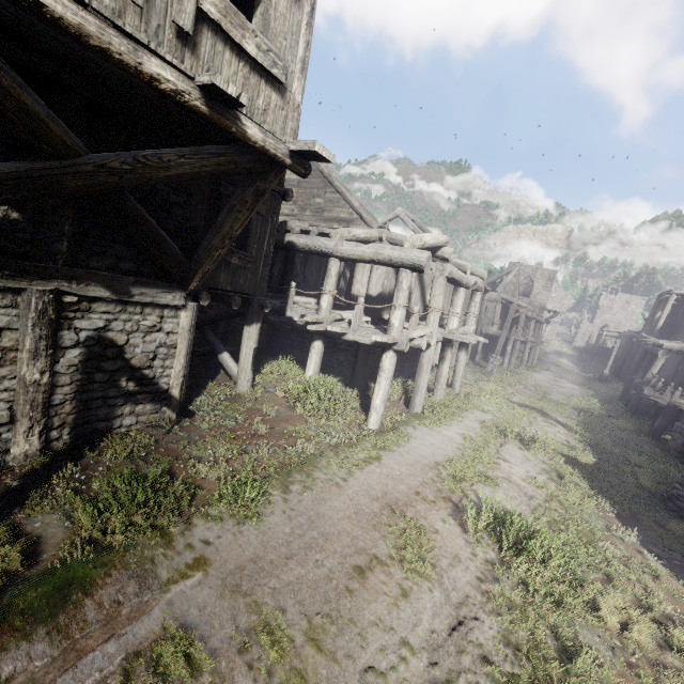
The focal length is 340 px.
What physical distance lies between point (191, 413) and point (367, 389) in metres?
6.18

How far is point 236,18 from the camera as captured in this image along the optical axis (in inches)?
163

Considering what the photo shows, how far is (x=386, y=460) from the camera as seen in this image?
7.32 metres

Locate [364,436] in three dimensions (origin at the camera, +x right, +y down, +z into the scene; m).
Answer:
(0.57, 2.36, 8.53)

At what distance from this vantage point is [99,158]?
4.19 metres

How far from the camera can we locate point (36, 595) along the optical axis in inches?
141

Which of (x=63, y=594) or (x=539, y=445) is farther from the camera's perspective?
(x=539, y=445)

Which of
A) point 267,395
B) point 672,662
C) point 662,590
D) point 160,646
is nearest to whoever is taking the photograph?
point 160,646

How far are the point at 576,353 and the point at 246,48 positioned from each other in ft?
217

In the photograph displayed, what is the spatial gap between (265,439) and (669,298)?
145 ft

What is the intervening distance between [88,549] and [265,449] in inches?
124

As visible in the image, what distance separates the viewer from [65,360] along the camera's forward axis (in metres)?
5.54

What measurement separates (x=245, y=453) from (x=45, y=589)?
3487 millimetres

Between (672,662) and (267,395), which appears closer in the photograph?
(672,662)

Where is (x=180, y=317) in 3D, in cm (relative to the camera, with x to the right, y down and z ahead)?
(-333, -49, 702)

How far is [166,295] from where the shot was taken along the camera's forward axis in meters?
6.56

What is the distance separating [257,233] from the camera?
27.2ft

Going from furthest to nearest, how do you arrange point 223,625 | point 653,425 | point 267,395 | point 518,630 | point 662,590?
point 653,425 > point 267,395 > point 662,590 > point 518,630 > point 223,625

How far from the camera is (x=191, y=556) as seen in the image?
14.1 feet

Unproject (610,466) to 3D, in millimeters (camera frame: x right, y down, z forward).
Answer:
(8265, 3828, 10516)

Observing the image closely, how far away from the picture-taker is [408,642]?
383 cm

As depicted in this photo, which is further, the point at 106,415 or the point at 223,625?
the point at 106,415

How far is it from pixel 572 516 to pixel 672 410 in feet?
45.8
